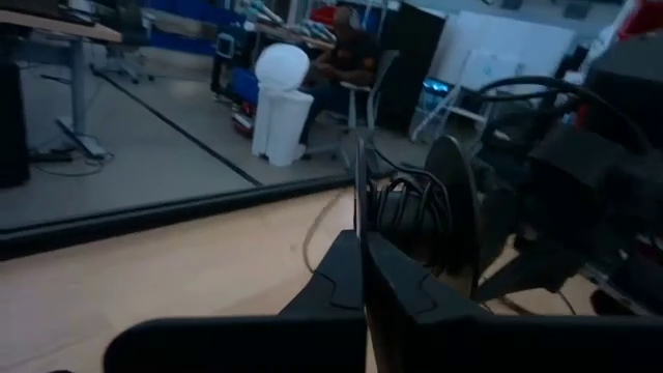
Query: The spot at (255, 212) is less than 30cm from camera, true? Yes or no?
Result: no
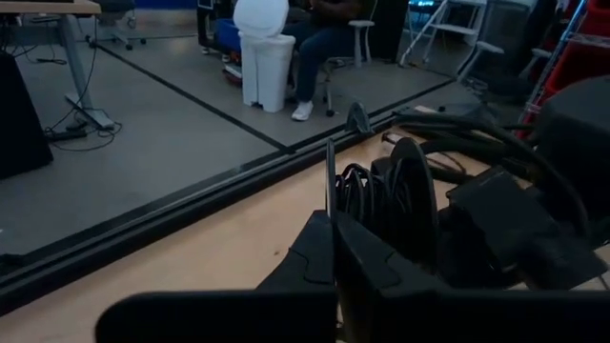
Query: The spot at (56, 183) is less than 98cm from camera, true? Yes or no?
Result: no
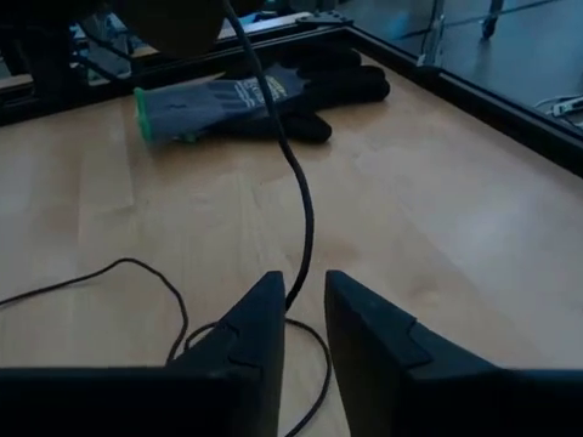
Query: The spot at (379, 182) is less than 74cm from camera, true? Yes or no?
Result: yes
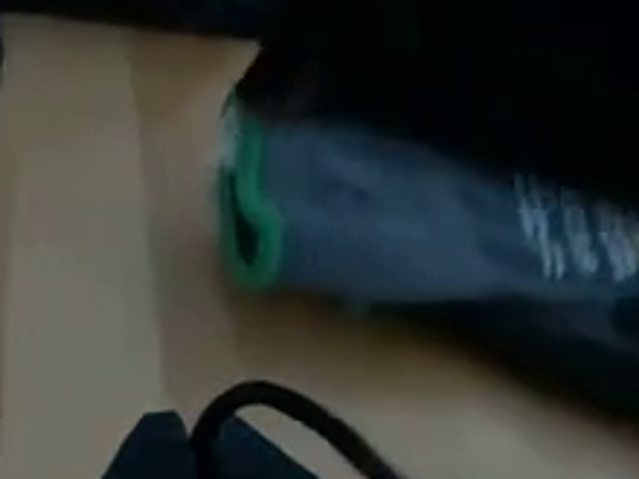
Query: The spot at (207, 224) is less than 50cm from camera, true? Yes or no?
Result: yes
